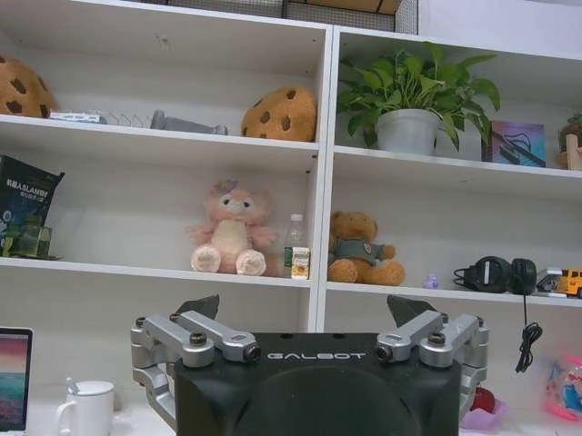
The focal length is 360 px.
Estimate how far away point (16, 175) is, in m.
0.931
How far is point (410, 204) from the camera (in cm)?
116.5
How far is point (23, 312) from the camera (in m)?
1.007
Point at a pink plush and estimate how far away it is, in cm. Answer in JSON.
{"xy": [231, 240], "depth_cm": 94.8}
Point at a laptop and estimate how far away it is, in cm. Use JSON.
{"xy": [15, 340], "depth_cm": 67.5}
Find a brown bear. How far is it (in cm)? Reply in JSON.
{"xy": [355, 254], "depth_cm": 99.0}
